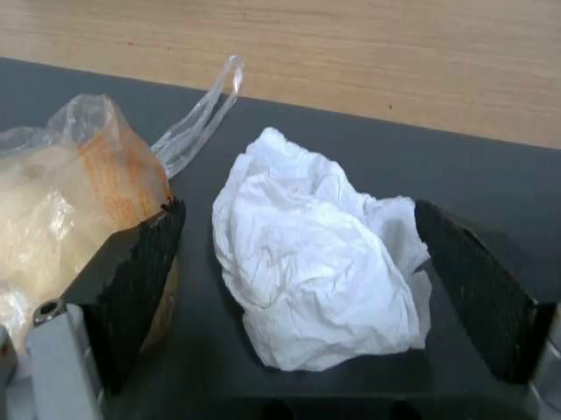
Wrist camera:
At what distance from the camera does the point at (x=397, y=31) appear? approx. 28.4 cm
Tell me by how much the point at (x=163, y=52) is farther from the camera than the point at (x=351, y=387). approx. 13.0 cm
Any idea how far the point at (x=163, y=52) is from the point at (x=532, y=192)? approx. 28.0 cm
Which is the far one, the point at (x=532, y=192) or the point at (x=66, y=167)? the point at (x=532, y=192)
Work out how far the tissue at (x=315, y=268) is from the camera's viewpoint. approx. 10.3 cm
In this picture, how far from the camera is the point at (x=229, y=246)? approx. 12.1 cm
I need the actual distance from the tissue at (x=315, y=268) to the point at (x=397, y=31), not the on-screen one. approx. 25.9 cm
Guess how far the point at (x=80, y=328) is from the lens. approx. 6.7 cm
